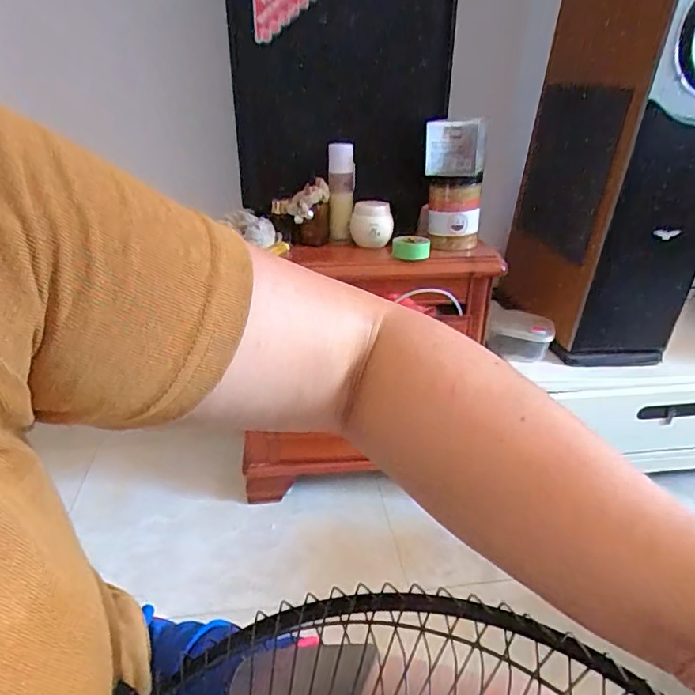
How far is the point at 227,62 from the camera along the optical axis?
0.889 m

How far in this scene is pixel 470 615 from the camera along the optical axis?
268mm

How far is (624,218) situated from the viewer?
970 millimetres

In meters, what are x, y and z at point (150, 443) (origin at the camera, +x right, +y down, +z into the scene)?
(-0.417, 0.203, 1.085)

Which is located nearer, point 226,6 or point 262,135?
point 226,6

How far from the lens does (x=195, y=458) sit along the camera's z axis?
1.076 m

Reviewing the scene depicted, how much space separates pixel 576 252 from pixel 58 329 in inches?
45.11

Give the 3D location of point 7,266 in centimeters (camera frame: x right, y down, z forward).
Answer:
(-10.2, -2.4, 15.2)

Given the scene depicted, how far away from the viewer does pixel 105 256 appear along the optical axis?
0.174m

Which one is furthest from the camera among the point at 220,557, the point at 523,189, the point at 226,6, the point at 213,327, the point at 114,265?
the point at 523,189

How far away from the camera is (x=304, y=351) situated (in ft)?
0.766

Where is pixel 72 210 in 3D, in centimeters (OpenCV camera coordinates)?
(-9.1, -4.5, 16.8)

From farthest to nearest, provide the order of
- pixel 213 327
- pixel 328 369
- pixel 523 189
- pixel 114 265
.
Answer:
pixel 523 189 → pixel 328 369 → pixel 213 327 → pixel 114 265

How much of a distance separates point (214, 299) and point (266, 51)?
794 millimetres

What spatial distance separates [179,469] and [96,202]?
3.280 feet

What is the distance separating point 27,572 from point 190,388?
0.080m

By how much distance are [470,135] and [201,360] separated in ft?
2.202

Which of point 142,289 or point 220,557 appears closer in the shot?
point 142,289

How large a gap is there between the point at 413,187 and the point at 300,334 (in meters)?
0.742

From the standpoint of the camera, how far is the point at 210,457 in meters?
1.069

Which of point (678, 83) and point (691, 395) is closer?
point (678, 83)

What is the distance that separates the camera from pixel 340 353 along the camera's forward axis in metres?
0.247

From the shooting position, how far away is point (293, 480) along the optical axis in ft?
3.406
